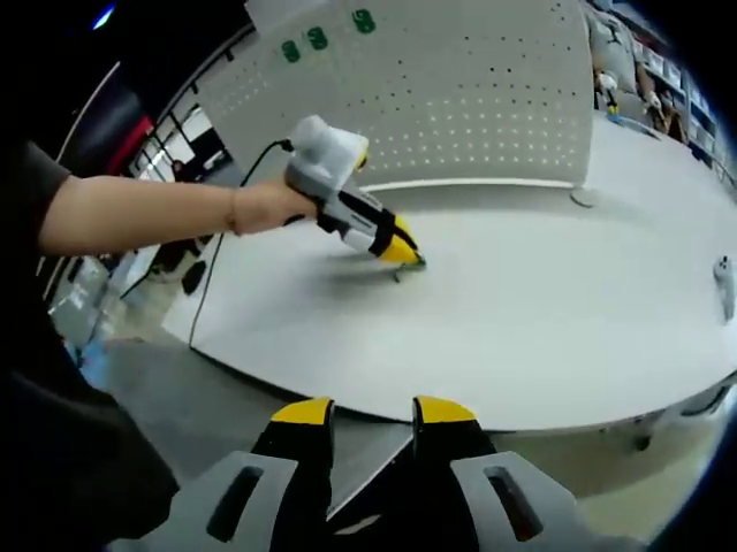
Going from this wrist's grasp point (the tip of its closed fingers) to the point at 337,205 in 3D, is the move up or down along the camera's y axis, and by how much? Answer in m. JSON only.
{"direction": "up", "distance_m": 0.139}

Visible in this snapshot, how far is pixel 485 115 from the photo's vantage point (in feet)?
0.892

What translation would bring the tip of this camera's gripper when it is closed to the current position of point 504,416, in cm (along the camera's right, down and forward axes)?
(10.7, 6.3, 4.5)

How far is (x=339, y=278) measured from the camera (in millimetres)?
340

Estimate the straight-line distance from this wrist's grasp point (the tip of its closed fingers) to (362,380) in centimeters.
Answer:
12.5

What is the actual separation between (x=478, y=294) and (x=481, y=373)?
0.296ft

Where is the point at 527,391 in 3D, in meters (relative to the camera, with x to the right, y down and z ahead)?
(0.144, 0.099, 0.178)

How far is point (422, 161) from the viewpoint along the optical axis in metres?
0.379

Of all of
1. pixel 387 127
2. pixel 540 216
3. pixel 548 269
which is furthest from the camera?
pixel 387 127

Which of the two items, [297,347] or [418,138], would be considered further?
[418,138]

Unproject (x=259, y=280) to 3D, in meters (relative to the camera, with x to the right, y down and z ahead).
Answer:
(-0.203, -0.009, 0.406)

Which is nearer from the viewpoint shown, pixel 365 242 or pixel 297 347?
pixel 365 242

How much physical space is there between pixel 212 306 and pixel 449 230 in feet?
1.501

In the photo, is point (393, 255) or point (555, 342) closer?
point (555, 342)

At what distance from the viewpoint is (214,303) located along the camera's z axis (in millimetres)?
419

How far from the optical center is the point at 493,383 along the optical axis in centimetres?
19.6

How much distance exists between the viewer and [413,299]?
0.923 ft

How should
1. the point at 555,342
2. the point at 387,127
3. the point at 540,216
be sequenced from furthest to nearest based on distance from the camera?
the point at 387,127
the point at 540,216
the point at 555,342

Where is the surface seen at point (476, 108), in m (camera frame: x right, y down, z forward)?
(0.153, -0.263, 0.268)

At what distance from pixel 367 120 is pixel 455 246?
251 millimetres

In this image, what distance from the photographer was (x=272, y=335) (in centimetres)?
31.8

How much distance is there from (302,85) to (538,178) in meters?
0.432

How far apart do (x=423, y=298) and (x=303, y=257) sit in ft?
0.729

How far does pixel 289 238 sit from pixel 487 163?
15.30 inches

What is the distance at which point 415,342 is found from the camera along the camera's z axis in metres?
0.250

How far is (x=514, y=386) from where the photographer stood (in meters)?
0.186

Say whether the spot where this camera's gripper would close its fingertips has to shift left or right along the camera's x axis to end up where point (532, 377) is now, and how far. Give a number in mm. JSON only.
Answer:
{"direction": "right", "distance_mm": 140}
